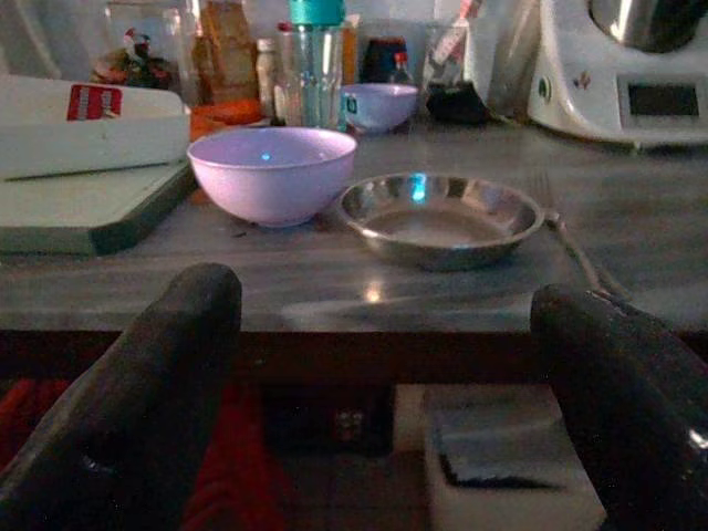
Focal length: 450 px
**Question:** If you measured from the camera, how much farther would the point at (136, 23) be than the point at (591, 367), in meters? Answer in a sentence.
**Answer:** The point at (136, 23) is farther by 0.683 m.

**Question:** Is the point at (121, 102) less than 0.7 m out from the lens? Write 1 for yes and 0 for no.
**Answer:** 1

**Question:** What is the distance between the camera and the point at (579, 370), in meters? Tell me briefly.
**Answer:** 0.081 m from the camera.

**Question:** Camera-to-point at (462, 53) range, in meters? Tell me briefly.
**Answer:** Roughly 0.769 m from the viewpoint.

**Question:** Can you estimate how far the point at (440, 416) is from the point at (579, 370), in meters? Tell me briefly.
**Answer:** About 0.768 m.

